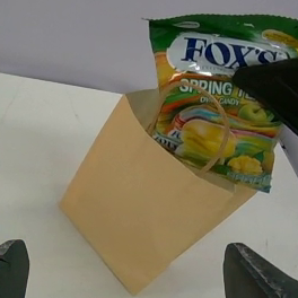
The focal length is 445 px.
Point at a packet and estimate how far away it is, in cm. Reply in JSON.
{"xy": [225, 96], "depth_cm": 36.8}
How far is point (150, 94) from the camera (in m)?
0.443
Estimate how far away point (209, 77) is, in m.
0.362
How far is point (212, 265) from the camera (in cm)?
63.2
